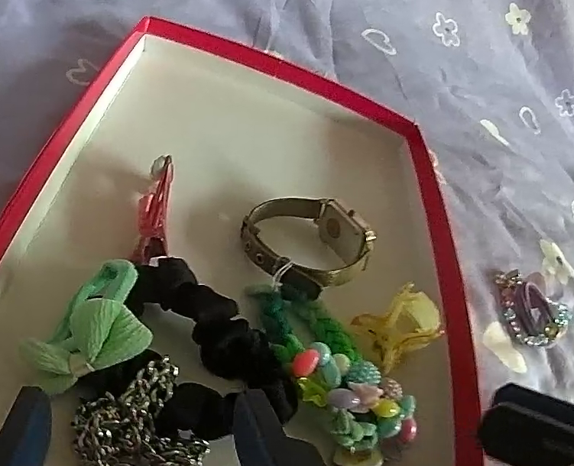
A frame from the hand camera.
Quick one: the pink clip at pixel [155, 205] or the black scrunchie at pixel [225, 328], which is farther out from the camera? -> The more distant is the pink clip.
When you look at this picture and think about how far things are from the camera, which would you say is nearer, pixel [410, 344] or the red box at pixel [286, 72]? -> I'd say pixel [410, 344].
Which one is closer to the lens, the watch at pixel [317, 237] or pixel [510, 46], in this image? -> It looks like the watch at pixel [317, 237] is nearer.
pixel [310, 49] or pixel [240, 176] nearer to camera -> Pixel [240, 176] is nearer.
Check if pixel [127, 80] is closer to camera than pixel [420, 310]. -> no
